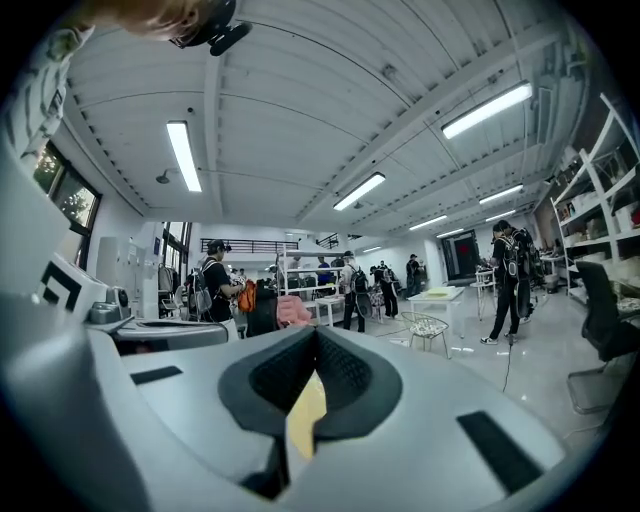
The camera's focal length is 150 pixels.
**Question:** Along the viewing direction, how far away is the spot at (373, 128)? Tell me briefly.
**Answer:** Approximately 1.50 metres.

**Question:** Estimate depth: the spot at (211, 131). Tell me briefly.
**Answer:** It's roughly 1.09 metres from the lens.

**Question:** So how far away from us is the spot at (440, 169) in this picture? Tell me briefly.
**Answer:** Around 2.16 metres.

**Question:** Which is closer to the camera if you compare the spot at (301, 215) and the spot at (180, 279)? Tell me briefly.
**Answer:** The spot at (301, 215) is nearer the lens.

**Question:** How far away from the viewer does the spot at (394, 183) sit? Tell me briefly.
**Answer:** About 2.69 metres from the camera.

**Question:** At what distance from the camera does the spot at (311, 306) appear? Tell me briefly.
**Answer:** Depth: 3.15 metres.

